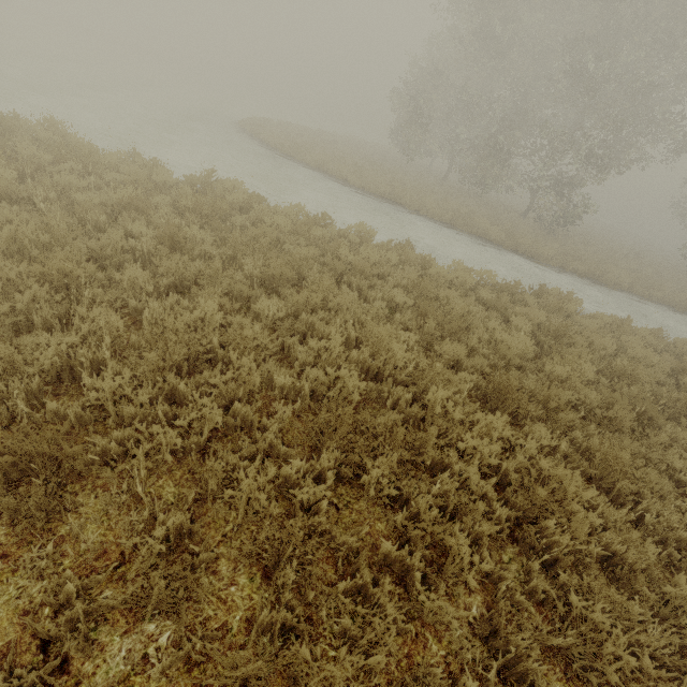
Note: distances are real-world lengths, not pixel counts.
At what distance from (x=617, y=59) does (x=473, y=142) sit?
8318 millimetres

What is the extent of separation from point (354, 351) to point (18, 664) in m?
4.05

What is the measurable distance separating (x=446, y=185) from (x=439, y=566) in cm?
2693

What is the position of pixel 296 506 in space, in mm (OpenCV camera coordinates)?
(-413, 1438, 3037)

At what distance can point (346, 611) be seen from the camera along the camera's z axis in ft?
9.03

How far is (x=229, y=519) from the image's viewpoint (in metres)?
3.05

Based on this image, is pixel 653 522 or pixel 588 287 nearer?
pixel 653 522

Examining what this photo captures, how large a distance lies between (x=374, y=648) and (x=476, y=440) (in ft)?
7.69

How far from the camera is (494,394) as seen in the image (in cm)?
512

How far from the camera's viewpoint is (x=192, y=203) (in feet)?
24.1

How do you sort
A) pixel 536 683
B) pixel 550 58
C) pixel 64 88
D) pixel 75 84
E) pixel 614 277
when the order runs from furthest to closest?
1. pixel 550 58
2. pixel 75 84
3. pixel 64 88
4. pixel 614 277
5. pixel 536 683

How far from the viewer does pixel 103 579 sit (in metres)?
2.44

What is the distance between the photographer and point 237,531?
2984 millimetres

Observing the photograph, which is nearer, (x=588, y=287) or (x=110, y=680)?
(x=110, y=680)

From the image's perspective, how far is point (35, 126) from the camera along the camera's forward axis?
8.86 metres

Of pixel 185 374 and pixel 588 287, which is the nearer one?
pixel 185 374

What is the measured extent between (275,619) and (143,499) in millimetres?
1509

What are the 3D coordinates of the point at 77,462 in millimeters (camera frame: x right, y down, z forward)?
(-2212, 987, 2859)

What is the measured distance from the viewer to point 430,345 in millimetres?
6645

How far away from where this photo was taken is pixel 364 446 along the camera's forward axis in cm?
364

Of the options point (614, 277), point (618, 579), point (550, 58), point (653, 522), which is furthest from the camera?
point (550, 58)
